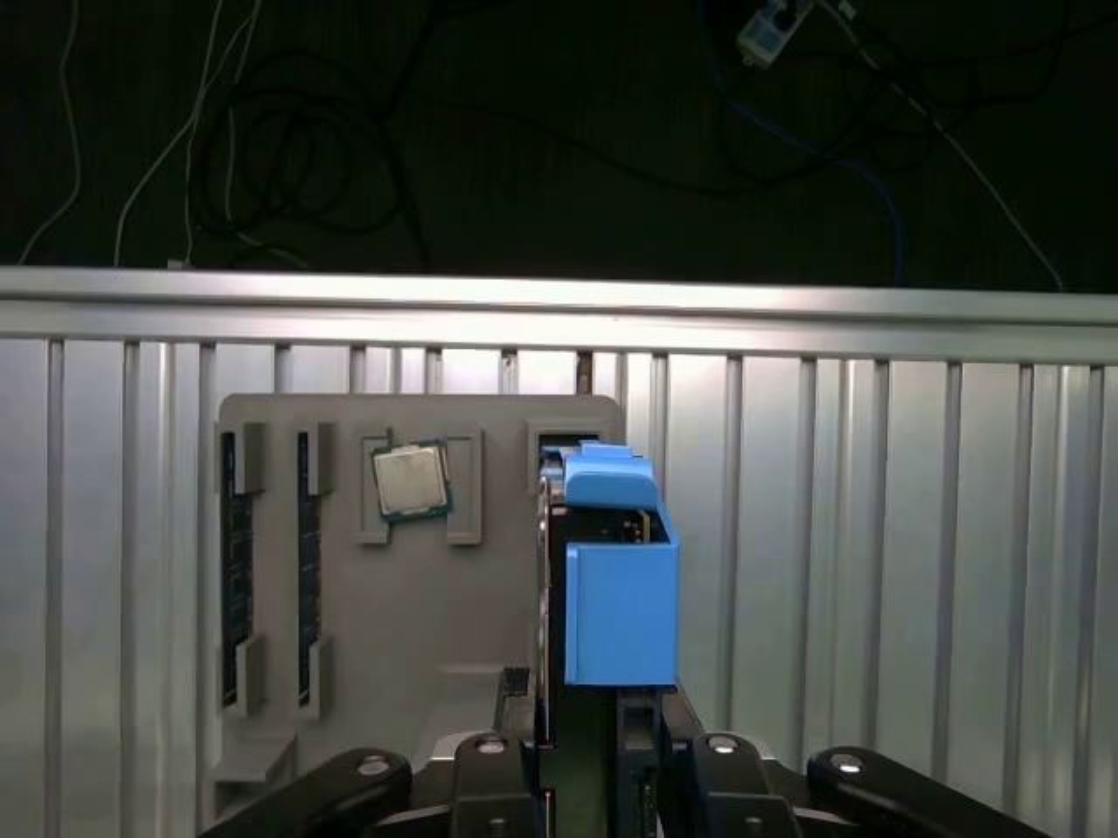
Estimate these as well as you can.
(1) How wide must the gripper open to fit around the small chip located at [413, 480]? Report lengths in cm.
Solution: Approximately 3.5 cm.
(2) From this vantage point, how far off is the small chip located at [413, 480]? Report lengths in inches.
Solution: Roughly 13.5 in.
